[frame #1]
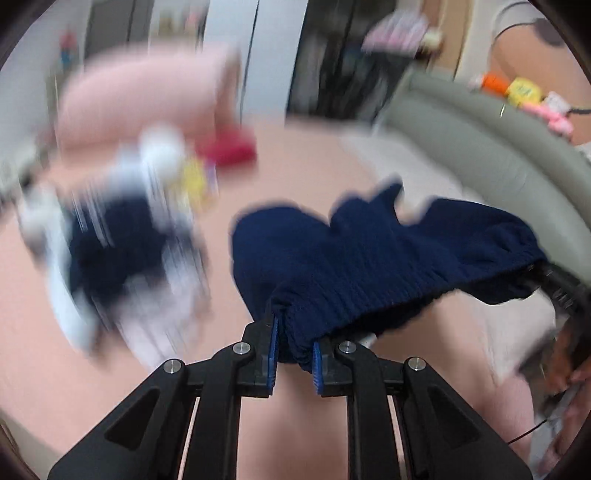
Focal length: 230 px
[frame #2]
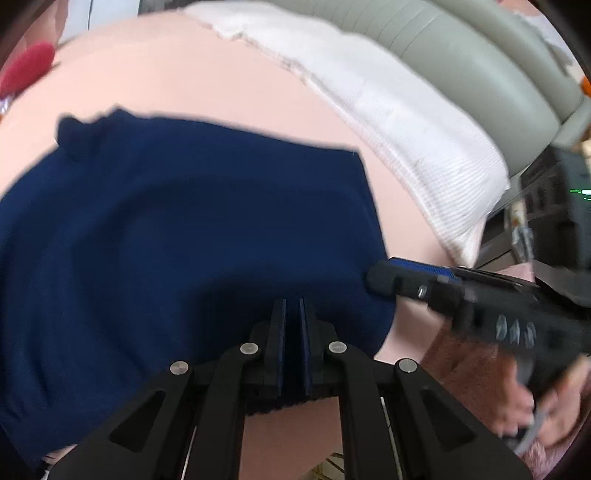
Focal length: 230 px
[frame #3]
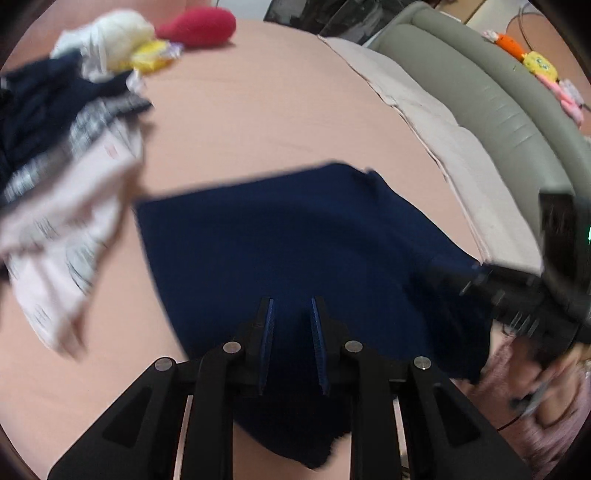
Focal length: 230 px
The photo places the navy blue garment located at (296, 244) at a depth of 164 millimetres.
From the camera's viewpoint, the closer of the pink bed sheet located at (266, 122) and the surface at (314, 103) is the pink bed sheet located at (266, 122).
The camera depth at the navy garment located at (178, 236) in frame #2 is 126 millimetres.
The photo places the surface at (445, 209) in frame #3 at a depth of 291 millimetres.
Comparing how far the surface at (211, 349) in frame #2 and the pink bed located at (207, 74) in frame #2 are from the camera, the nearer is the surface at (211, 349) in frame #2.
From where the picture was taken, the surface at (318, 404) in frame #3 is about 116 millimetres away.
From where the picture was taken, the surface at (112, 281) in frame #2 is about 103 millimetres away.
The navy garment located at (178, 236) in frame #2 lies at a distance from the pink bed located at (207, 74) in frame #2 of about 275 millimetres.
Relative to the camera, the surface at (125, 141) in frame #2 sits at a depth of 134 millimetres.
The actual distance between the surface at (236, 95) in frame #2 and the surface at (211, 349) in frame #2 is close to 274 millimetres.
